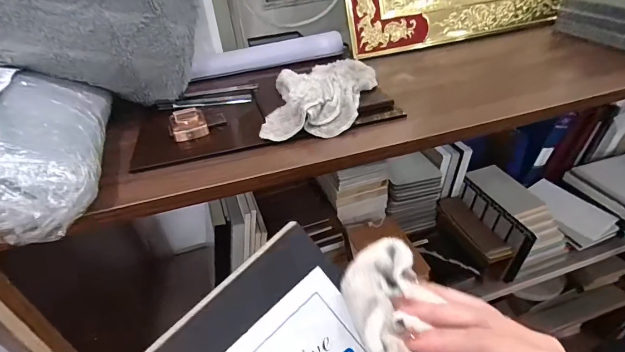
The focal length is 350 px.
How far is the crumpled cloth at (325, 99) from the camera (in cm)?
40.4
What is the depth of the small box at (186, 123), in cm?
39.1
